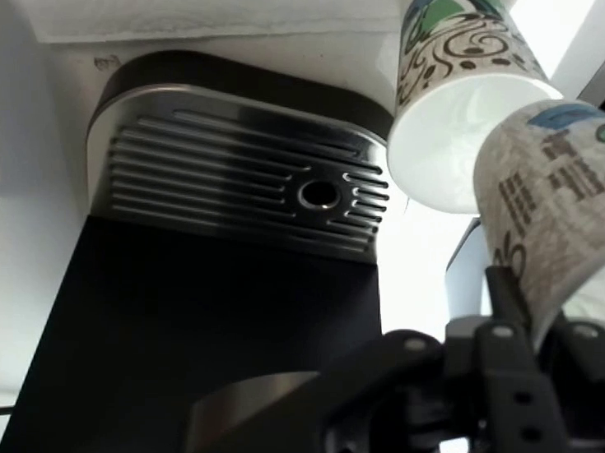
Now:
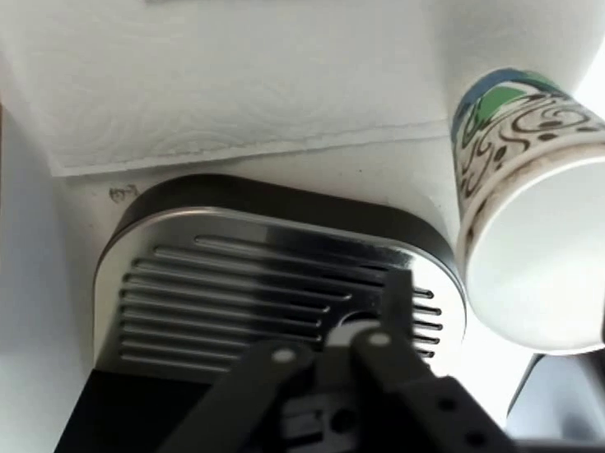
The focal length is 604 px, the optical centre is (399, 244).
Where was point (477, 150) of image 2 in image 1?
[414, 61]
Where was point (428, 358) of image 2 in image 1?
[375, 222]
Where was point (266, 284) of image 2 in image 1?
[236, 154]
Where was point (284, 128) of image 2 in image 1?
[251, 14]
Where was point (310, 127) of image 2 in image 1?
[275, 14]
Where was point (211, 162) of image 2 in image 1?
[184, 39]
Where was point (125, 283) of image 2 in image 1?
[112, 145]
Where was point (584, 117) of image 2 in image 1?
[504, 45]
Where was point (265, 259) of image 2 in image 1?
[235, 132]
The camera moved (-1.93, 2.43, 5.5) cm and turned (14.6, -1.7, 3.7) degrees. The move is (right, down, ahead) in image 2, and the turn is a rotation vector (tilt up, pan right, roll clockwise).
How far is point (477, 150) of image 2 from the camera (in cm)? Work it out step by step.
Same point in image 1: (414, 61)
Lens distortion: small
Without the rotation = (414, 61) rotated by (-14.6, 1.7, -3.7) degrees = (425, 219)
Disparity in y = 219 − 150 = 69 px
Pixels from centre = 219 − 244 = -25 px
Depth = (focal length × move down − pixels from centre × move ahead) ÷ disparity = (604 × 2.43 − (-25) × 5.5) ÷ 69 = (1467.72 − (-137.5)) ÷ 69 = 1605.22 ÷ 69 = 23.3 cm
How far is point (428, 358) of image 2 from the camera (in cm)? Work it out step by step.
Same point in image 1: (375, 222)
Lens distortion: small
Without the rotation = (375, 222) rotated by (-14.6, 1.7, -3.7) degrees = (396, 379)
Disparity in x = 396 − 428 = -32 px
Pixels from centre = 396 − 399 = -3 px
Depth = (focal length × move right − pixels from centre × move ahead) ÷ disparity = (604 × (-1.93) − (-3) × 5.5) ÷ (-32) = (-1165.72 − (-16.5)) ÷ (-32) = -1149.22 ÷ (-32) = 35.9 cm
